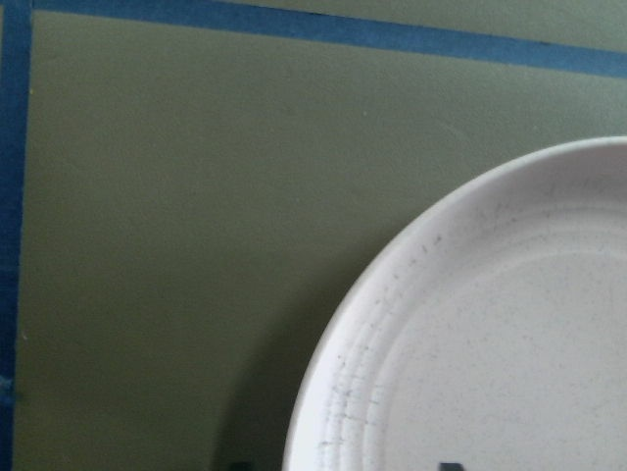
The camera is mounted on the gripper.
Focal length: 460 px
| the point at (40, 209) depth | 15.6 centimetres |
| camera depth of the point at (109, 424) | 16.2 centimetres |
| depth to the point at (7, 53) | 15.2 centimetres |
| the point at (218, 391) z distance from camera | 16.6 centimetres |
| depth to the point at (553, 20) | 17.1 centimetres |
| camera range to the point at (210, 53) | 15.9 centimetres |
